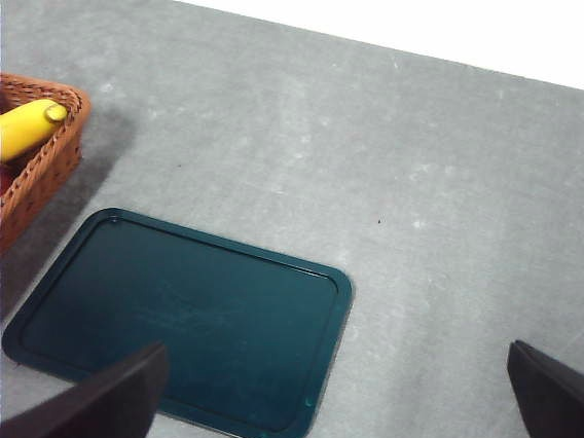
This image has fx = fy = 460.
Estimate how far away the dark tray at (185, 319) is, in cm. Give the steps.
True span ≈ 27.0 cm
Edges: (47, 273), (330, 368)
Span in the image = sqrt((330 - 47)^2 + (368 - 273)^2) = 299 px
Distance from the camera = focal length * true span / span in the image = 460 * 27.0 / 299 = 41.5 cm
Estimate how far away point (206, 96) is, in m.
0.571
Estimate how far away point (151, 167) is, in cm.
50.4
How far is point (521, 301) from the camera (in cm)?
43.4
